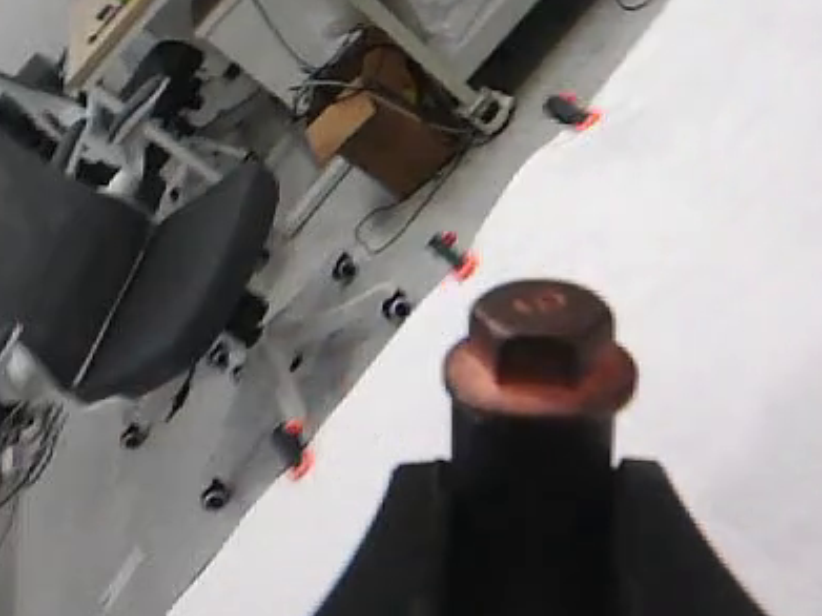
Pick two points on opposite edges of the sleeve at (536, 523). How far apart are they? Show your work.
Physical size ≈ 1.6 cm
Endpoints: (445, 520), (609, 526)
Size in pixels = √((609 - 445)² + (526 - 520)²) = 164 px
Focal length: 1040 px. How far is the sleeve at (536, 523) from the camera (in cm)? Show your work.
Distance = focal length × physical size / size in pixels = 1040 × 1.6 / 164 = 10.1 cm
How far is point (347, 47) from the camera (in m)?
2.716
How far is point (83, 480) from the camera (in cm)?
311.0
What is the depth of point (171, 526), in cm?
249.6
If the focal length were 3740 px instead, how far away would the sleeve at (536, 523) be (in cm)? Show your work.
Distance = focal length × physical size / size in pixels = 3740 × 1.6 / 164 = 36.5 cm
